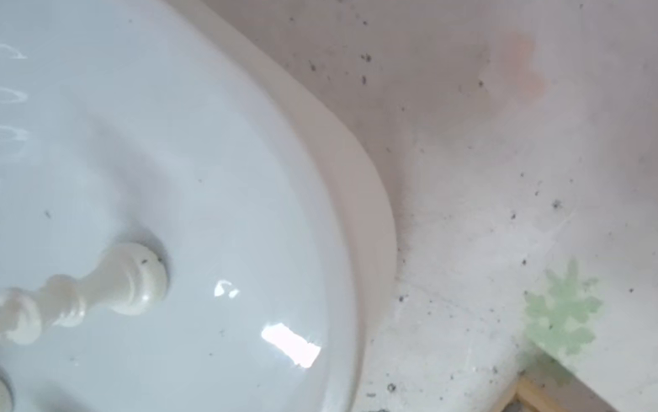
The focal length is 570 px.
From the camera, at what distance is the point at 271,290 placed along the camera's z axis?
177 millimetres

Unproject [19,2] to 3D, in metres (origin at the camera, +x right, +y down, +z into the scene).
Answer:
(-0.078, -0.050, 0.193)

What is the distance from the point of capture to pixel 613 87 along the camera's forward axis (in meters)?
0.134

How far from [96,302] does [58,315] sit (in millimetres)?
12

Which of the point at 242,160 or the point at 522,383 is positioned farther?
the point at 242,160

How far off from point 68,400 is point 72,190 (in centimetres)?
6.5

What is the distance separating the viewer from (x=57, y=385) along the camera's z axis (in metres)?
0.213

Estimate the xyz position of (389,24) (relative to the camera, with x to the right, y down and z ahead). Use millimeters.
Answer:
(17, -44, 156)

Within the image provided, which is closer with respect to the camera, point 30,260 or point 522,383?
point 522,383

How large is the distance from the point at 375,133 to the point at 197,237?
6.1cm

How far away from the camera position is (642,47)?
0.427 ft

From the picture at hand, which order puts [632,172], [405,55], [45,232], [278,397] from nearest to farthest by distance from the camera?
[632,172] < [405,55] < [278,397] < [45,232]

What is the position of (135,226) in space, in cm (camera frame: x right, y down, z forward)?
(-5.3, 0.7, 19.2)

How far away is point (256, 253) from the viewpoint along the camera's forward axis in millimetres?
177

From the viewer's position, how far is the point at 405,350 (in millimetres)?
166

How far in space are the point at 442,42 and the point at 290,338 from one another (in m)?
0.091

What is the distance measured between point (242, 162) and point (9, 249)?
8.3 centimetres

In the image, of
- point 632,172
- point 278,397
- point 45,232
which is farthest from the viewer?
point 45,232

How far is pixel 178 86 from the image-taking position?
0.179 metres

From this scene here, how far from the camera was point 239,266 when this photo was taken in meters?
0.180

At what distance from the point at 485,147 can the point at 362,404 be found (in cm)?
8.2

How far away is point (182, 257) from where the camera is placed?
18.7 centimetres

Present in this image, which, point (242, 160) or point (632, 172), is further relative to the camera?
point (242, 160)
